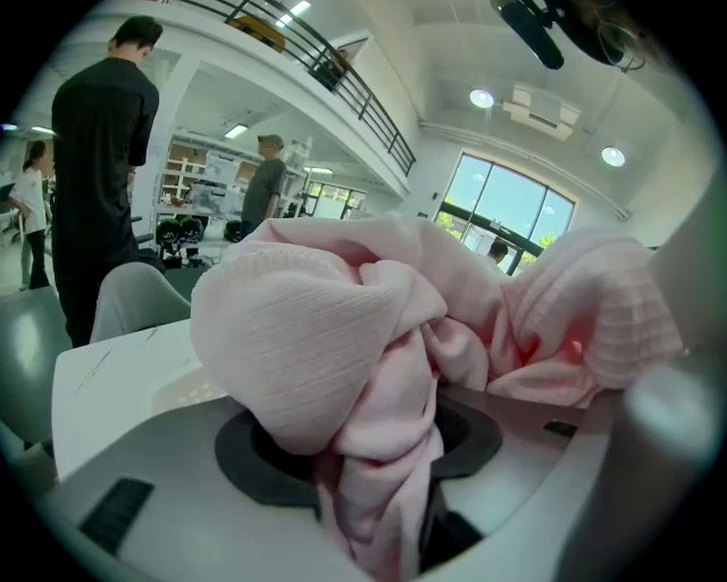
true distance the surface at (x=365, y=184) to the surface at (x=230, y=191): 496 cm
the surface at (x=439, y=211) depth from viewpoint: 449 cm
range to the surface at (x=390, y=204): 507 cm
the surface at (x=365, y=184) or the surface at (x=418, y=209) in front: the surface at (x=418, y=209)
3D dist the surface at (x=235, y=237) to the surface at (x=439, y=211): 495 cm
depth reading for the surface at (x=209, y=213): 161 cm
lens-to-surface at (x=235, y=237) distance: 214 cm
